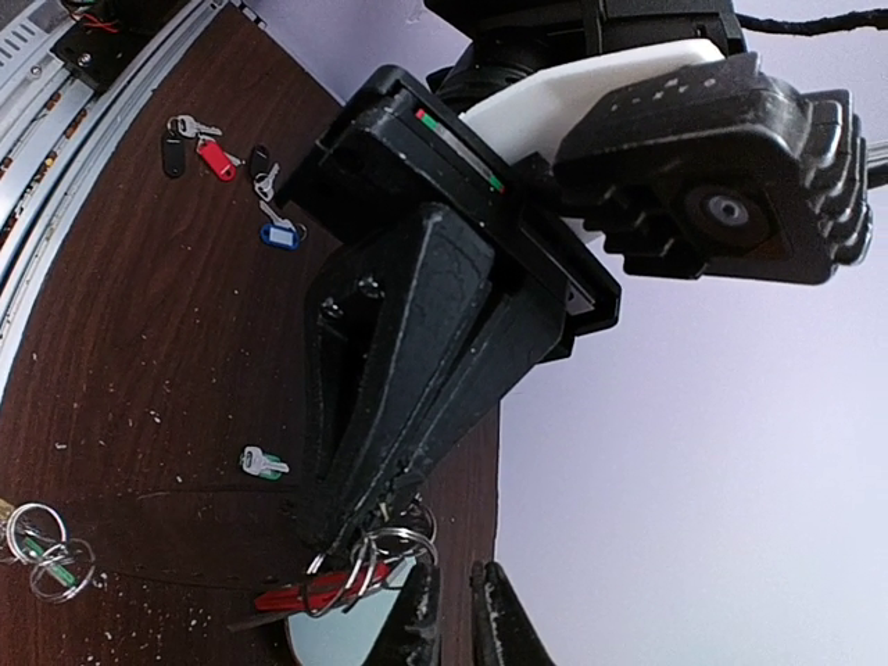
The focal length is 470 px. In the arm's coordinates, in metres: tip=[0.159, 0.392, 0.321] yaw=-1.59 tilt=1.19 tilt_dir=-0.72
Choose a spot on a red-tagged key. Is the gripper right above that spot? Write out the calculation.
Red-tagged key: pixel (211, 151)
Going straight down, the gripper lands at: (79, 501)
Offset right in the picture ≈ 0.045 m
Offset up in the picture ≈ 0.326 m
Picture right, in the arm's axes = (cos(yaw), sin(yaw)) = (cos(-1.59), sin(-1.59)) = (-0.019, -1.000)
Picture up, in the arm's axes = (-sin(yaw), cos(yaw)) = (1.000, -0.019)
Move = offset right · picture right + offset up · picture up = 0.045 · (-0.019, -1.000) + 0.326 · (1.000, -0.019) = (0.325, -0.051) m
New position = tip + move = (0.159, 0.392) + (0.325, -0.051) = (0.484, 0.341) m
Length of the move = √(0.325² + (-0.051)²) = 0.329 m
Lined up (within 0.02 m)? 0.329 ≥ 0.02, so no
